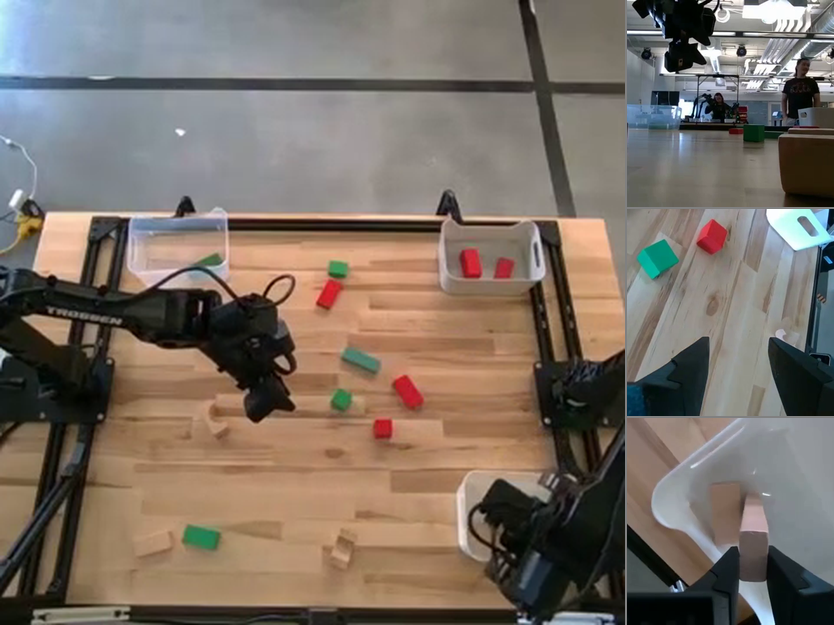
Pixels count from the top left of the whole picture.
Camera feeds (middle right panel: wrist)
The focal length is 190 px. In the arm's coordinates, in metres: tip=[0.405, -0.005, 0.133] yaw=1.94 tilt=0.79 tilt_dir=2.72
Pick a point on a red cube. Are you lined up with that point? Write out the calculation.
Red cube: at (712, 236)
Spot straight below the gripper: (662, 347)
Offset right in the image ~ 0.049 m
Offset up in the image ~ 0.152 m
Image right, in the arm's axes = (cos(yaw), sin(yaw)) = (cos(1.94), sin(1.94)) = (-0.361, 0.933)
Image up, in the arm's axes = (-sin(yaw), cos(yaw)) = (-0.933, -0.361)
Move = offset right * image right + offset up * image up = 0.049 * (-0.361, 0.933) + 0.152 * (-0.933, -0.361) = (-0.160, -0.009) m
Goal = tip + move = (0.405, -0.005) + (-0.160, -0.009) = (0.245, -0.014) m
Distance to move = sqrt((-0.160)**2 + (-0.009)**2) = 0.160 m
Lined up (within 0.02 m)? 0.160 >= 0.02, so no
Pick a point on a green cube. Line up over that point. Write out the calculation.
Green cube: at (658, 258)
Spot straight below the gripper: (662, 347)
Offset right in the image ~ -0.021 m
Offset up in the image ~ 0.099 m
Image right, in the arm's axes = (cos(yaw), sin(yaw)) = (cos(1.94), sin(1.94)) = (-0.361, 0.933)
Image up, in the arm's axes = (-sin(yaw), cos(yaw)) = (-0.933, -0.361)
Move = offset right * image right + offset up * image up = -0.021 * (-0.361, 0.933) + 0.099 * (-0.933, -0.361) = (-0.085, -0.055) m
Goal = tip + move = (0.405, -0.005) + (-0.085, -0.055) = (0.320, -0.060) m
Distance to move = sqrt((-0.085)**2 + (-0.055)**2) = 0.101 m
Lined up already (within 0.02 m)? 0.101 >= 0.02, so no
